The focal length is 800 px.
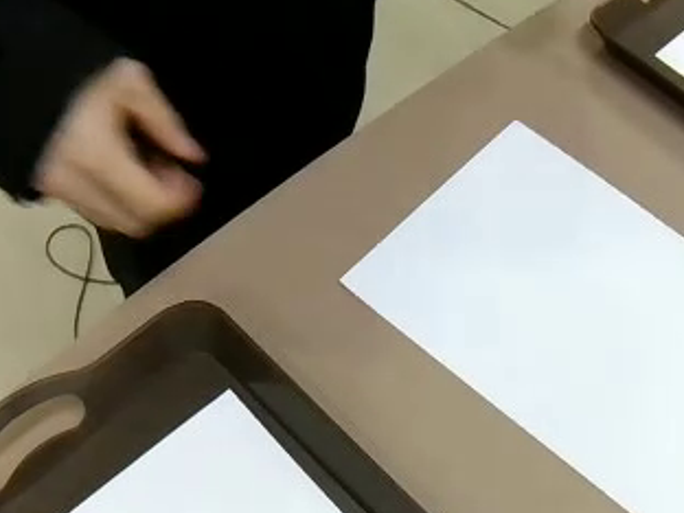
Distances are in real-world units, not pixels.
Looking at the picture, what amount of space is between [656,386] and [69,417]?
384mm

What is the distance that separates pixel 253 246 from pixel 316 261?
46 mm

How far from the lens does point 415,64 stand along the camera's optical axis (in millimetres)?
1869

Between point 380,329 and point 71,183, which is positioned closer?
point 71,183

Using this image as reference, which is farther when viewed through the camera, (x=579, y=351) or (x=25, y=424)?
(x=579, y=351)

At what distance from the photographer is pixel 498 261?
54.9cm

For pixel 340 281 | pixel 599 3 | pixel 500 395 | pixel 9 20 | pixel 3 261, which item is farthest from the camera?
pixel 3 261

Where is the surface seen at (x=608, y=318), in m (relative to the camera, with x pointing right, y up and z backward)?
(0.185, -0.041, -0.528)

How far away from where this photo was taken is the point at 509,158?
60.1 cm

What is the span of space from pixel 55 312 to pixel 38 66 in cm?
121.5

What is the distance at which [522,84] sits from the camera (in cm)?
64.6

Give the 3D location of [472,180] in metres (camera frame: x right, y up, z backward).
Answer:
(0.097, 0.058, -0.587)

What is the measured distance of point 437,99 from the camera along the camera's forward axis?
0.631 m

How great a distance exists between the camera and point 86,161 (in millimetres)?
395

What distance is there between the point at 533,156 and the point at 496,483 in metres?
0.265

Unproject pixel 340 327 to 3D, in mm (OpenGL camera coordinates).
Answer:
(-1, -46, -517)

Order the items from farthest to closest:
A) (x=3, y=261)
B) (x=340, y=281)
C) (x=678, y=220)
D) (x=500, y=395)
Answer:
1. (x=3, y=261)
2. (x=678, y=220)
3. (x=340, y=281)
4. (x=500, y=395)

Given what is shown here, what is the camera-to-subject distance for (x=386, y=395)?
1.615 feet

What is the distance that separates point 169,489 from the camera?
44.7cm

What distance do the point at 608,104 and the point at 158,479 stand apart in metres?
0.465

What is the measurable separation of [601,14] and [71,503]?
1.918ft

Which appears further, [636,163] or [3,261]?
[3,261]

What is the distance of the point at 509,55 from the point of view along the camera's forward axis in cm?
66.4
